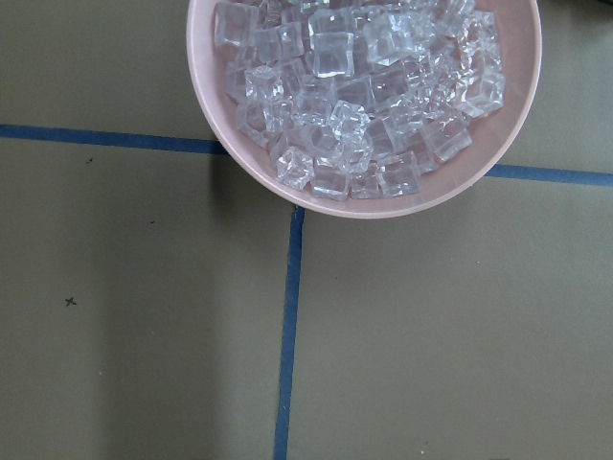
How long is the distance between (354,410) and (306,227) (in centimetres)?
14.9

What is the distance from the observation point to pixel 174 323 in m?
0.34

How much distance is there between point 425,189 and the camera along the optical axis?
0.912 feet

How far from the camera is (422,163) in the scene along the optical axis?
0.29 m

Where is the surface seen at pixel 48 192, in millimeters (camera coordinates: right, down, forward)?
(-195, -27, 333)

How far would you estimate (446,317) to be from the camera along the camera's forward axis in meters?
0.35

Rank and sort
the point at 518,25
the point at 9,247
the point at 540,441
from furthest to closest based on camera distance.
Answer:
the point at 540,441
the point at 9,247
the point at 518,25

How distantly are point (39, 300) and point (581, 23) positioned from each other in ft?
1.56

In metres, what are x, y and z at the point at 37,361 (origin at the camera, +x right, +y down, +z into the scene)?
(-0.204, 0.101, 0.335)

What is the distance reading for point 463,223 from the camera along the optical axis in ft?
1.15

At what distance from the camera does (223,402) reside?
34.2 centimetres

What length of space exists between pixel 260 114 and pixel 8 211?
0.21 m

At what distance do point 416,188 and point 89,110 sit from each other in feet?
0.81

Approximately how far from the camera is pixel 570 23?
1.155 ft

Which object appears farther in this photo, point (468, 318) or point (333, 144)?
point (468, 318)

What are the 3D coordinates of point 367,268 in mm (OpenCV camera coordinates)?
(47, 31, 346)

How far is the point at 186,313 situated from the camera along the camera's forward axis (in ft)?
1.11

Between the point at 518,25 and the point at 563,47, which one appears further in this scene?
the point at 563,47

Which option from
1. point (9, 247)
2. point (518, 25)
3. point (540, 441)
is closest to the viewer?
point (518, 25)

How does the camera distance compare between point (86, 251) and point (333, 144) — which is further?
point (86, 251)

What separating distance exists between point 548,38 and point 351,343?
0.945ft

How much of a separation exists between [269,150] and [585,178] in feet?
0.84

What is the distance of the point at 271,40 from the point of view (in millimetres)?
278
